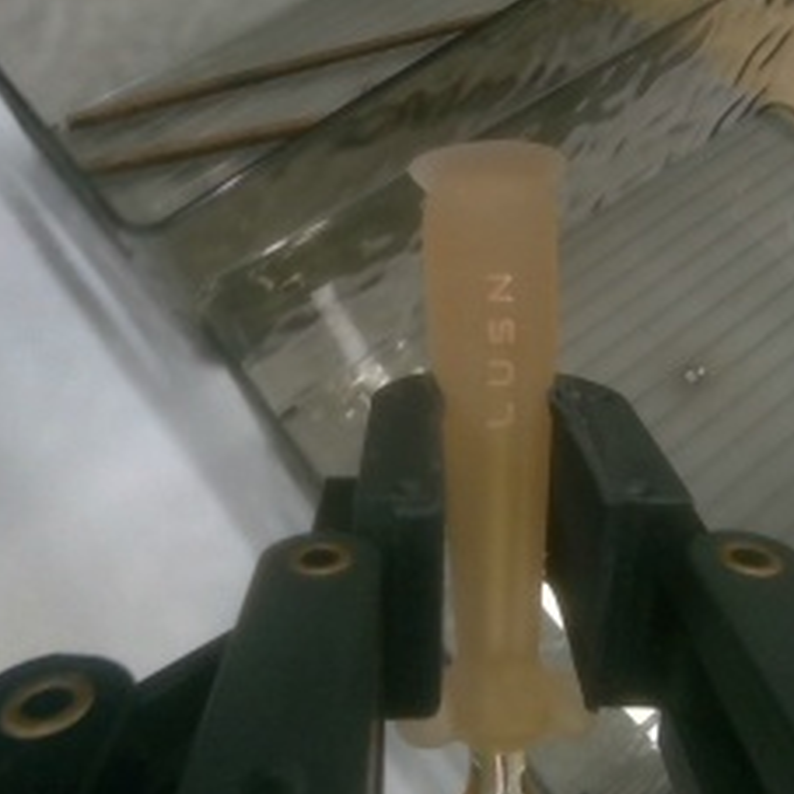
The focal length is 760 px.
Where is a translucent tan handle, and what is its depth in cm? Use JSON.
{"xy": [491, 183], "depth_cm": 8.1}
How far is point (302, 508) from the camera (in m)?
0.245
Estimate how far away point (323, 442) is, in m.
0.254
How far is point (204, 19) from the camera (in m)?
0.340
